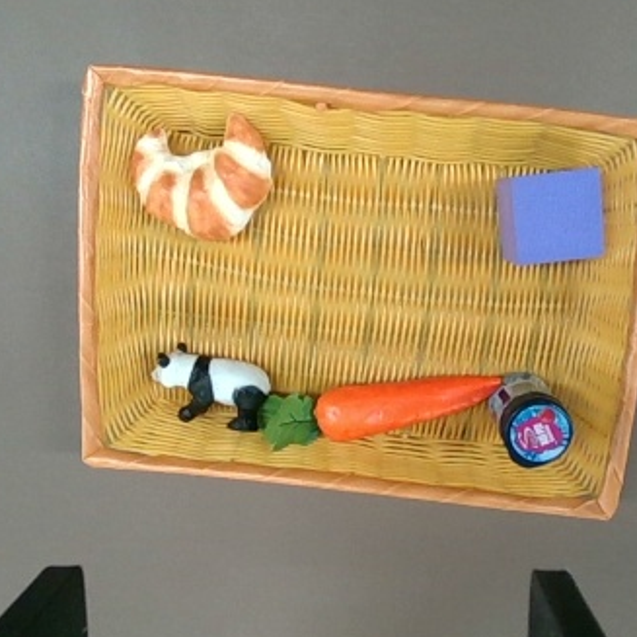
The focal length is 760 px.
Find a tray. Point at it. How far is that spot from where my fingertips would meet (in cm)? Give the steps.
Where the fingertips would meet: pixel (307, 615), depth ≈ 16.4 cm
Tray: pixel (371, 283), depth ≈ 58.6 cm
Ahead = object depth − fingertip depth = 58.6 − 16.4 = 42.2 cm
Right of the fingertips ≈ 2.3 cm
Down from the fingertips ≈ -9.8 cm
Distance = √(ahead² + right² + down²) = √(42.2² + 2.3² + (-9.8)²) = 43.4 cm
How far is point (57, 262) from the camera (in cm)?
59.2
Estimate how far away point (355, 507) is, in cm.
61.7
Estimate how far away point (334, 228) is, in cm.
58.1
